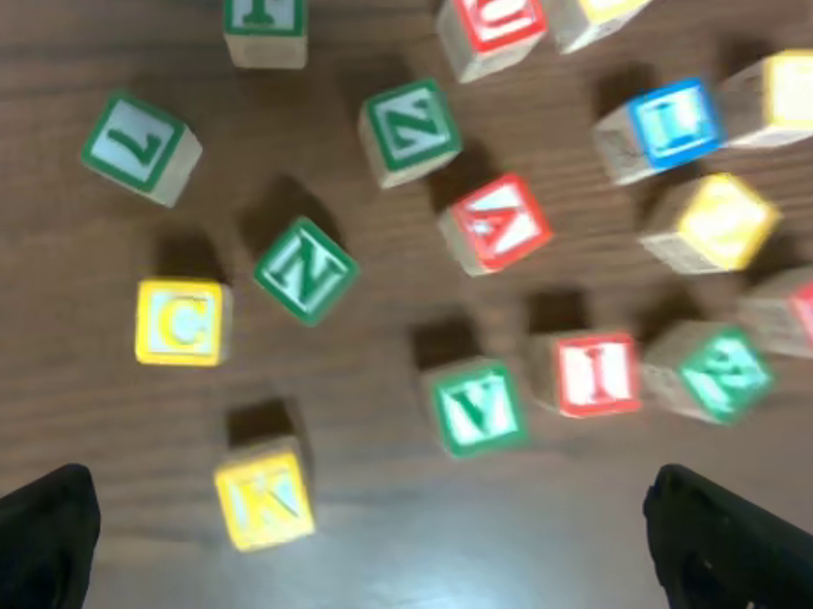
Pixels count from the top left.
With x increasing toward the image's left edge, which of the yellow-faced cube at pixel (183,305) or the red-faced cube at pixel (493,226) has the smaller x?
The red-faced cube.

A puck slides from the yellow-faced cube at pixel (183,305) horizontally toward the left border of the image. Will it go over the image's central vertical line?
No.

